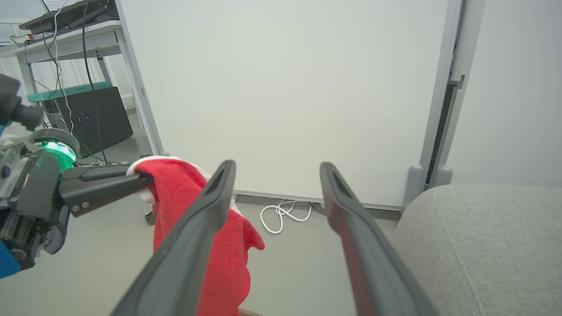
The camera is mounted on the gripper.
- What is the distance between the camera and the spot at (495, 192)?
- Close to 333 mm.
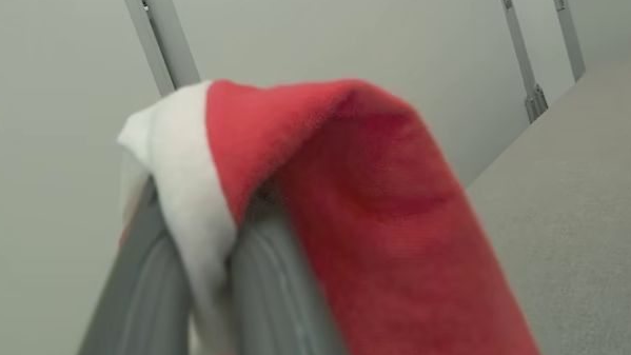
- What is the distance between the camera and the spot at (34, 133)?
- Close to 589 mm.
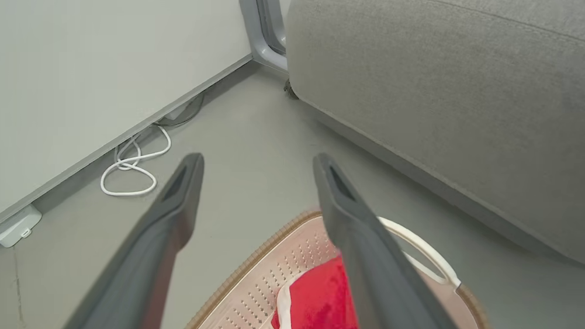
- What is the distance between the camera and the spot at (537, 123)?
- Close to 276 mm.
